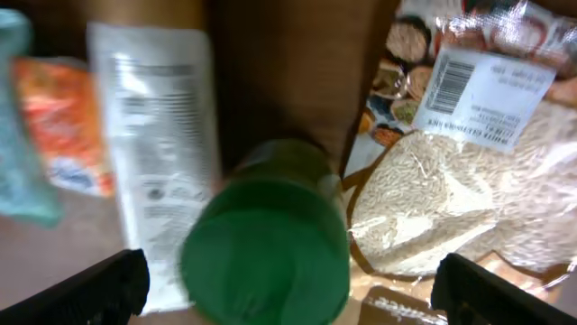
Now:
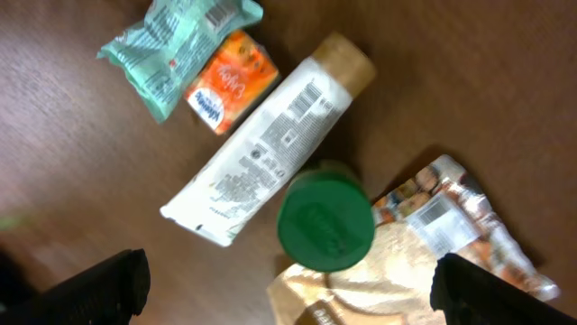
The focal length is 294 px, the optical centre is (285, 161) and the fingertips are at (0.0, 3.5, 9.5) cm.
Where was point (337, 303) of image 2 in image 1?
[398, 281]
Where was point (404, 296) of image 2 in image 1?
[483, 227]
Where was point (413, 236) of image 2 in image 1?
[442, 139]
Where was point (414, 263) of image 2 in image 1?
[467, 178]
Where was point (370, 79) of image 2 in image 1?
out of view
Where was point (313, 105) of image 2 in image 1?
[147, 84]
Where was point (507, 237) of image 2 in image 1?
out of view
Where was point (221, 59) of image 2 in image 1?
[33, 112]
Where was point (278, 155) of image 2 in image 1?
[177, 177]
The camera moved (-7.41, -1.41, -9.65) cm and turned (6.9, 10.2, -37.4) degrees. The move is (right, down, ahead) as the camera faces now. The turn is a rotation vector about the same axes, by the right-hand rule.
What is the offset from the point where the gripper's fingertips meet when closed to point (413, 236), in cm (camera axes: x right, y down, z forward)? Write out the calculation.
Match in image 1: (442, 139)
Lens distortion: small
Corrected for the turn = (442, 139) rotated by (-6.9, -10.2, 37.4) degrees = (357, 251)
Parallax in x = 357 − 413 = -56 px
Pixels from centre = 357 − 285 = 72 px
Depth = (focal length × move right − pixels from centre × move ahead) ÷ parallax = (294 × (-7.41) − 72 × (-9.65)) ÷ (-56) = (-2178.54 − (-694.8)) ÷ (-56) = -1483.74 ÷ (-56) = 26.5 cm
Right of the camera = (x − centre x) × depth ÷ focal length = (413 − 285) × 26.5 ÷ 294 = 11.5 cm
Down from the camera = (y − centre y) × depth ÷ focal length = (236 − 161) × 26.5 ÷ 294 = 6.8 cm
From the fingertips = (right, down, depth) − fingertips = (11.5, 6.8, 26.5) − (0.0, 3.5, 9.5) = (11.5, 3.3, 17.0) cm
Between the fingers? no
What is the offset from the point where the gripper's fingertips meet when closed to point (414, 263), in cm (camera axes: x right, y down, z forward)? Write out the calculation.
Match in image 1: (467, 178)
Lens distortion: small
Corrected for the turn = (467, 178) rotated by (-6.9, -10.2, 37.4) degrees = (354, 296)
Parallax in x = 354 − 414 = -60 px
Pixels from centre = 354 − 285 = 69 px
Depth = (focal length × move right − pixels from centre × move ahead) ÷ parallax = (294 × (-7.41) − 69 × (-9.65)) ÷ (-60) = (-2178.54 − (-665.85)) ÷ (-60) = -1512.69 ÷ (-60) = 25.2 cm
Right of the camera = (x − centre x) × depth ÷ focal length = (414 − 285) × 25.2 ÷ 294 = 11.1 cm
Down from the camera = (y − centre y) × depth ÷ focal length = (263 − 161) × 25.2 ÷ 294 = 8.7 cm
From the fingertips = (right, down, depth) − fingertips = (11.1, 8.7, 25.2) − (0.0, 3.5, 9.5) = (11.1, 5.2, 15.7) cm
Between the fingers? no
